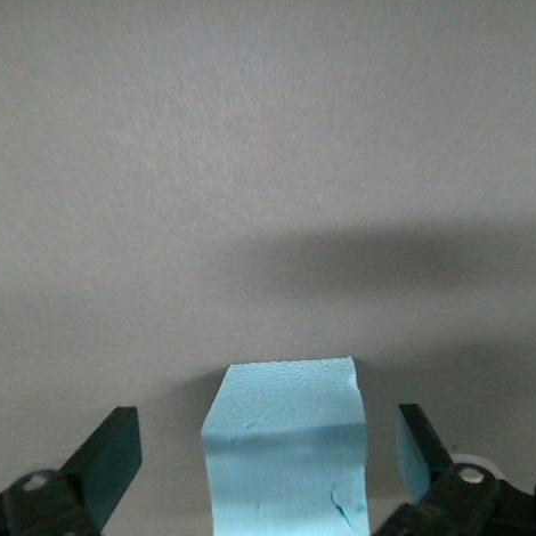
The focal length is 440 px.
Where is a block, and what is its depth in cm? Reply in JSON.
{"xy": [284, 451], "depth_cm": 14.7}
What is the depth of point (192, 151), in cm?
19.0
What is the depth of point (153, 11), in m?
0.182
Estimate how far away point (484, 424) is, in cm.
20.2
